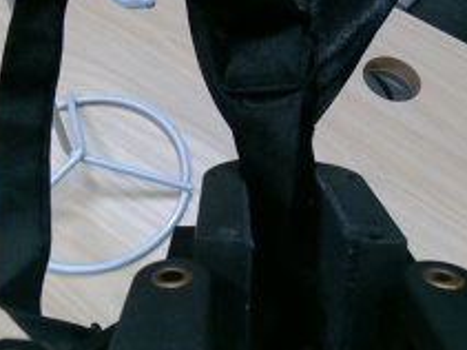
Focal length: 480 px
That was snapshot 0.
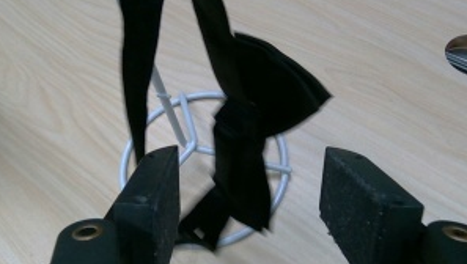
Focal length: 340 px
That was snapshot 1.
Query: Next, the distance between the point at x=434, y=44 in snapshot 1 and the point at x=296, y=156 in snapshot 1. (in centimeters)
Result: approx 16.8 cm
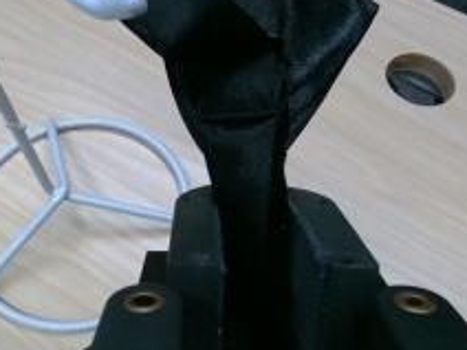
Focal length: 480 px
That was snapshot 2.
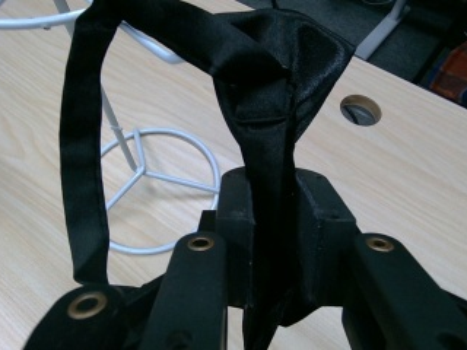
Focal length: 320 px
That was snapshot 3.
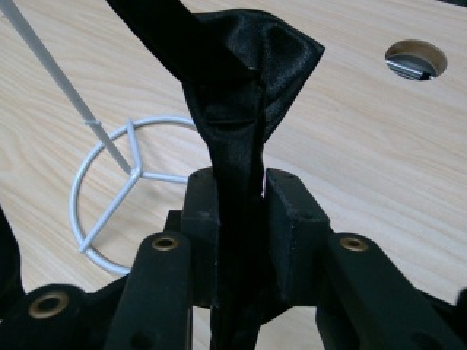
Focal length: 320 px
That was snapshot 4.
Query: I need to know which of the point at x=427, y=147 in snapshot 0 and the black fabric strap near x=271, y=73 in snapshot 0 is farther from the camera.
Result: The point at x=427, y=147 in snapshot 0 lies farther out.
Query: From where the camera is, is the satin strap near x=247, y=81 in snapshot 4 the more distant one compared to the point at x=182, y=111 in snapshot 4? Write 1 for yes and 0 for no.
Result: 0
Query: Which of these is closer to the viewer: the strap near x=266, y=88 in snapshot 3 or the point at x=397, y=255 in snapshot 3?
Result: The point at x=397, y=255 in snapshot 3 is closest.
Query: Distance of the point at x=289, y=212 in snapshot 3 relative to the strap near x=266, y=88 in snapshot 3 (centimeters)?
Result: Just about 3.6 cm.
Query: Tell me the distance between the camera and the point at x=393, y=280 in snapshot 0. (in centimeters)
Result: About 7.5 cm from the camera.
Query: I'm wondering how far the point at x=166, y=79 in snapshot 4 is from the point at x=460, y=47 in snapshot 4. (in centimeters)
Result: Straight line: 26.4 cm.
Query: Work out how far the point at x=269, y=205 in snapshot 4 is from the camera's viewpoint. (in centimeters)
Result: 9.3 cm or so.
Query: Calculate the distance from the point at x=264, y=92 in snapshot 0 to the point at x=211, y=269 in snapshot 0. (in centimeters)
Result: It's about 3.4 cm.
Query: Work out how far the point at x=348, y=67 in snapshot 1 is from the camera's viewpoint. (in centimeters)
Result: The point at x=348, y=67 in snapshot 1 sits about 31.4 cm away.
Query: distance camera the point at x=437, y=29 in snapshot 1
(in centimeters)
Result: It's about 32.5 cm away.
